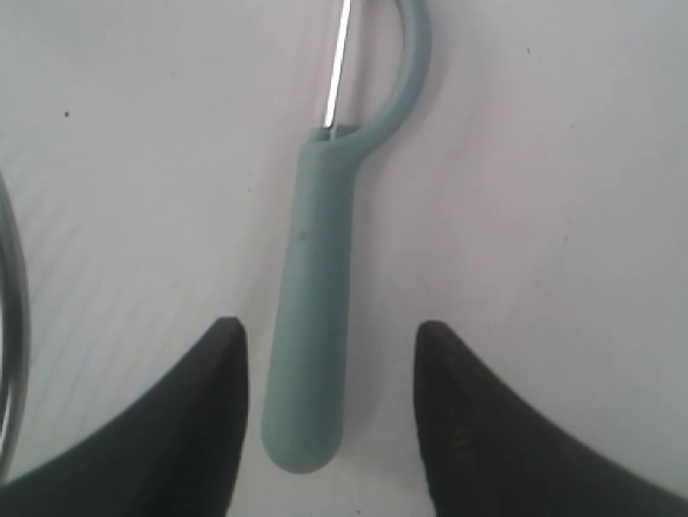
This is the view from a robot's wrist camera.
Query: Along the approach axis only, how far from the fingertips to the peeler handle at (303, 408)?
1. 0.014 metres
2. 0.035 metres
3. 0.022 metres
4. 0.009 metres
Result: 2.
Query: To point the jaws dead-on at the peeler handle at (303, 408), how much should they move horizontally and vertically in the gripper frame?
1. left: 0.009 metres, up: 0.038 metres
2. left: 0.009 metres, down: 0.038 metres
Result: 2.
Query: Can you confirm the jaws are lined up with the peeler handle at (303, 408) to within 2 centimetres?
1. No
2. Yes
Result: 1.
